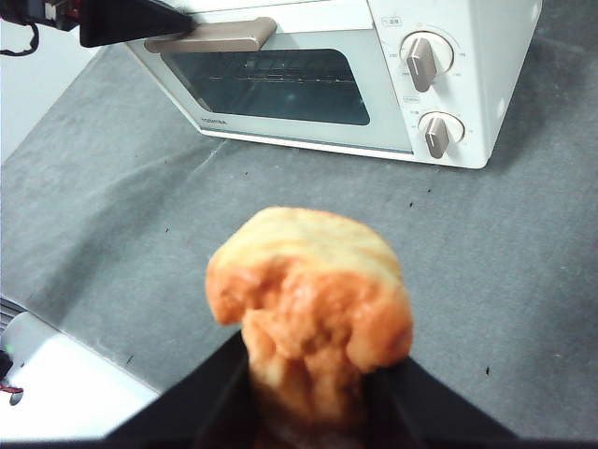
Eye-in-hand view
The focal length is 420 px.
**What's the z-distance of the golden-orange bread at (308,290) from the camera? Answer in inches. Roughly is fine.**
3 in.

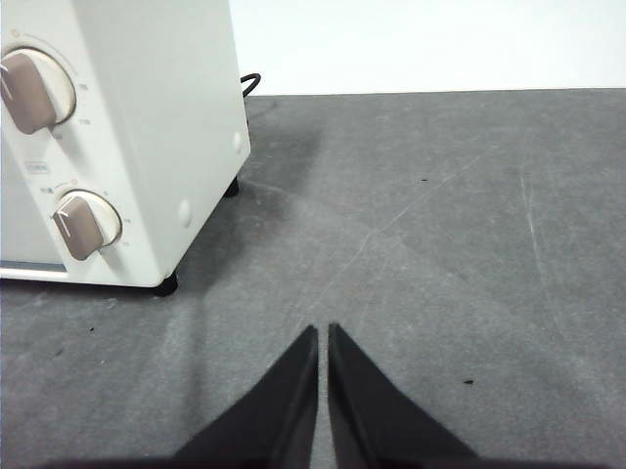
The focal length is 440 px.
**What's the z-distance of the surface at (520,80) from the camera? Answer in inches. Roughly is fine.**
25 in.

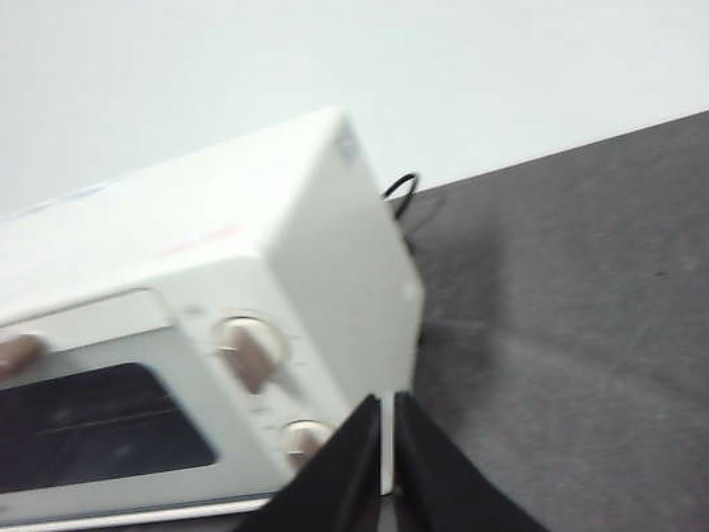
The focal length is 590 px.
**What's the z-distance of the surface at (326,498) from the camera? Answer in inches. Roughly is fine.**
3 in.

